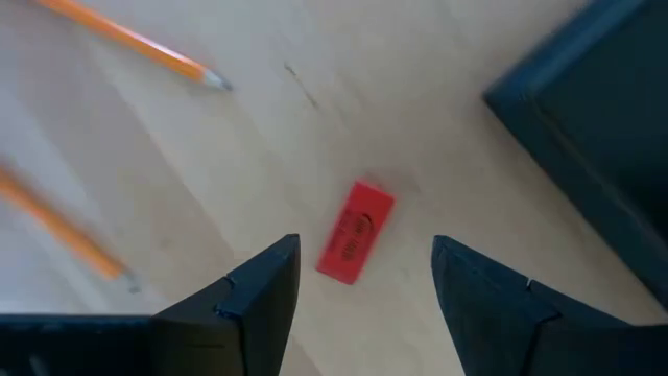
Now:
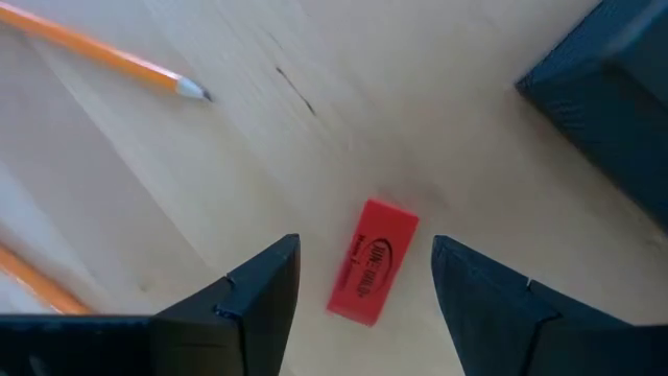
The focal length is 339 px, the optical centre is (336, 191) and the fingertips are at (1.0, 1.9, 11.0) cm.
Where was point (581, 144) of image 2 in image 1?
[530, 150]
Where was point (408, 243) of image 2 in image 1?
[385, 218]
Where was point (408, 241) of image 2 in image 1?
[385, 217]
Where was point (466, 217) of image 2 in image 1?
[433, 200]
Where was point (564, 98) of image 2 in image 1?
[509, 118]
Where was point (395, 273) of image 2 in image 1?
[373, 241]
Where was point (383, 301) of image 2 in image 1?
[363, 264]
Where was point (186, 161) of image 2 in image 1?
[205, 140]
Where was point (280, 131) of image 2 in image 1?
[286, 119]
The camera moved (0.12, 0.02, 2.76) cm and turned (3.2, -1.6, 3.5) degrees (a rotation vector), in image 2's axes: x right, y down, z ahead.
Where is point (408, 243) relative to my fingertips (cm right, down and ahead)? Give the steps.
In image 1: (385, 218)
Lens distortion: small
Corrected for the turn = (385, 218) rotated by (-3.2, 1.6, -3.5) degrees = (397, 234)
Parallax in x = 397 - 408 = -11 px
Pixels from centre = 397 - 336 = 61 px
Depth = (focal length * move right - pixels from centre * move ahead) / parallax = (339 * 0.12 - 61 * 2.76) / (-11) = (40.68 - 168.36) / (-11) = -127.68 / (-11) = 11.6 cm
Right of the camera = (x - centre x) * depth / focal length = (408 - 336) * 11.6 / 339 = 2.5 cm
Down from the camera = (y - centre y) * depth / focal length = (243 - 191) * 11.6 / 339 = 1.8 cm
Offset = (right, down, depth) - fingertips = (2.5, 1.8, 11.6) - (1.0, 1.9, 11.0) = (1.5, -0.1, 0.6) cm
Between the fingers? maybe
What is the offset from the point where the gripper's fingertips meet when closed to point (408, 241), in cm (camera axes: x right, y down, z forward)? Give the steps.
In image 1: (385, 217)
Lens distortion: small
Corrected for the turn = (385, 217) rotated by (-3.2, 1.6, -3.5) degrees = (397, 233)
Parallax in x = 397 - 408 = -11 px
Pixels from centre = 397 - 336 = 61 px
Depth = (focal length * move right - pixels from centre * move ahead) / parallax = (339 * 0.12 - 61 * 2.76) / (-11) = (40.68 - 168.36) / (-11) = -127.68 / (-11) = 11.6 cm
Right of the camera = (x - centre x) * depth / focal length = (408 - 336) * 11.6 / 339 = 2.5 cm
Down from the camera = (y - centre y) * depth / focal length = (241 - 191) * 11.6 / 339 = 1.7 cm
Offset = (right, down, depth) - fingertips = (2.5, 1.7, 11.6) - (1.0, 1.9, 11.0) = (1.5, -0.2, 0.6) cm
Between the fingers? maybe
